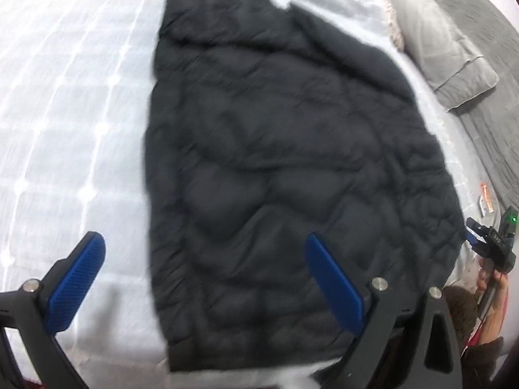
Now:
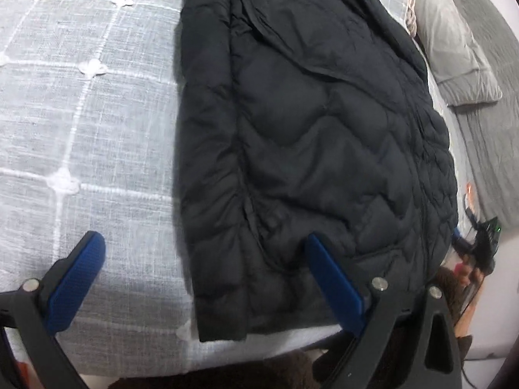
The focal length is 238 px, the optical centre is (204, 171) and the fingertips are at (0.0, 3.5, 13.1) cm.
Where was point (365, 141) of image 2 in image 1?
[313, 214]
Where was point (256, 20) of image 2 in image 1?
[199, 134]
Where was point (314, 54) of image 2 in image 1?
[256, 149]
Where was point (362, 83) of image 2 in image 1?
[310, 159]
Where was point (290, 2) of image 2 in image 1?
[235, 100]
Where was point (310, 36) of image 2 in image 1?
[254, 129]
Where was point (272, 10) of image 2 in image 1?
[215, 117]
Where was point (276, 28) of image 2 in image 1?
[217, 136]
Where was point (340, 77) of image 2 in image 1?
[281, 164]
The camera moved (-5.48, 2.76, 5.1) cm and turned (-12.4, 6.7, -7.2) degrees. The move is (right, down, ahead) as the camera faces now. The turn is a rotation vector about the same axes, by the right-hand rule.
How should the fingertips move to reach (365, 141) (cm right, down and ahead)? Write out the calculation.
In image 1: (313, 214)
Lens distortion: too large to triangulate
Depth: about 14.1 cm
Right of the camera: about 11.5 cm
Down from the camera: about -2.1 cm
Offset = (right, down, depth) - fingertips = (11.5, -2.1, 14.1) - (0.0, 3.5, 13.1) = (11.5, -5.6, 1.0) cm
Would closing now pinch that exact spot? no
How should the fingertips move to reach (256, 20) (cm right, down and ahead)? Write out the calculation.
In image 1: (199, 134)
Lens distortion: too large to triangulate
Depth: about 13.6 cm
Right of the camera: about 3.5 cm
Down from the camera: about -10.3 cm
Offset = (right, down, depth) - fingertips = (3.5, -10.3, 13.6) - (0.0, 3.5, 13.1) = (3.5, -13.8, 0.5) cm
Would closing now pinch that exact spot? no
